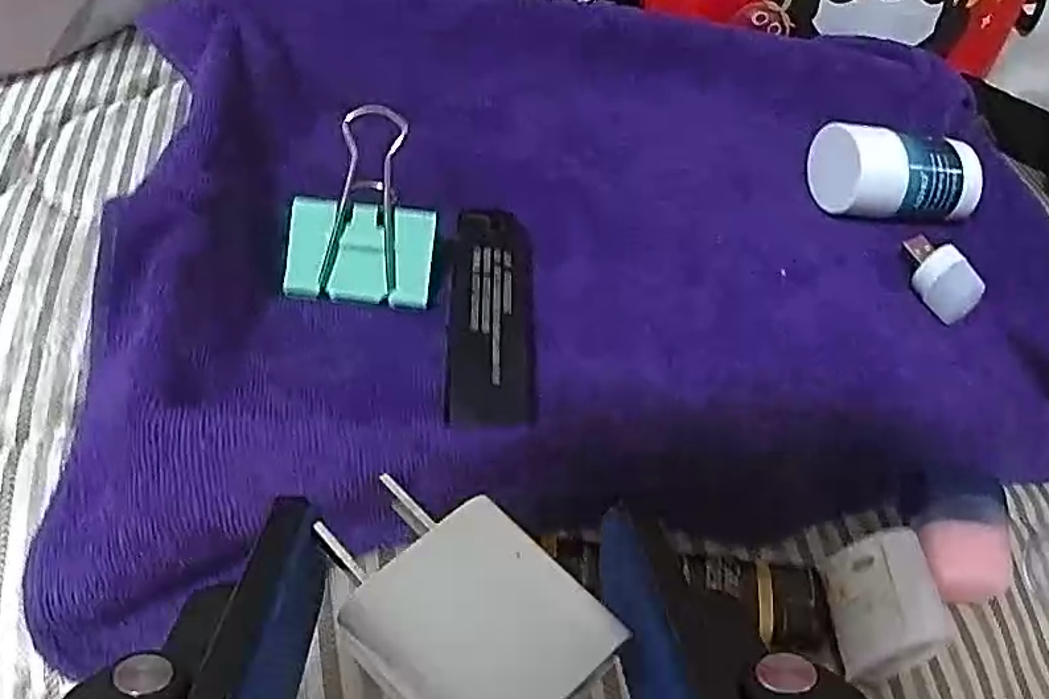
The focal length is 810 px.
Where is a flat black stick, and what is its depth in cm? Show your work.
Pixel: (490, 316)
Opposite edges: (447, 319), (534, 319)
Apparent span = 534 - 447 = 87 px
Real span ~ 2.4 cm
Depth = focal length * real span / apparent span = 810 * 2.4 / 87 = 22.3 cm
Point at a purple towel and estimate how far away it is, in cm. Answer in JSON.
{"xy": [605, 186], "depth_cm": 28.2}
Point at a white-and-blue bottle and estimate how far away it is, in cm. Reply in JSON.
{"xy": [889, 172], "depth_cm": 27.5}
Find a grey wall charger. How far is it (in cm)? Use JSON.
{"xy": [486, 623], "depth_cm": 9.8}
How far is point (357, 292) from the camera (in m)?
0.23
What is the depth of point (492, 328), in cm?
21.4
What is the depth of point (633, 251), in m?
0.26
